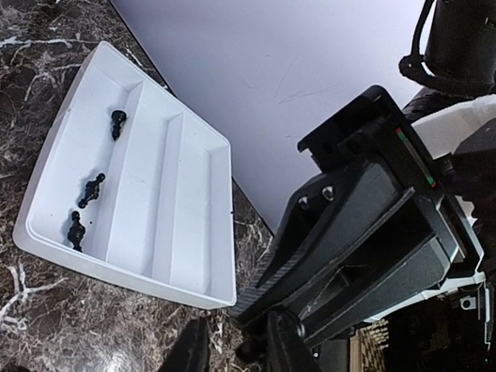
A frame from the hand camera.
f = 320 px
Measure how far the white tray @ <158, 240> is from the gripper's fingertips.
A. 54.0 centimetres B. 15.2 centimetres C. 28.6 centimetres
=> C.
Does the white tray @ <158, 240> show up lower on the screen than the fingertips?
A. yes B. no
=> B.
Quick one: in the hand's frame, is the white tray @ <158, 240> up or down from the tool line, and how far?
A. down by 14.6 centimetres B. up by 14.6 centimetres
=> A.
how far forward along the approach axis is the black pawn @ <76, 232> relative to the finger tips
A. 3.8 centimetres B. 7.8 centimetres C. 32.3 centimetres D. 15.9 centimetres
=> D.
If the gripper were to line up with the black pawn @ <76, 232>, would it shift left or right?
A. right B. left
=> B.
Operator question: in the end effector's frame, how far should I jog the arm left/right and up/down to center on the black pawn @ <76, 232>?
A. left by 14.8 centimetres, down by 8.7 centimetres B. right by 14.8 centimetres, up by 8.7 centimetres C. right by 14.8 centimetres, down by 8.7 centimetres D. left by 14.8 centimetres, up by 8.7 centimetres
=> A.
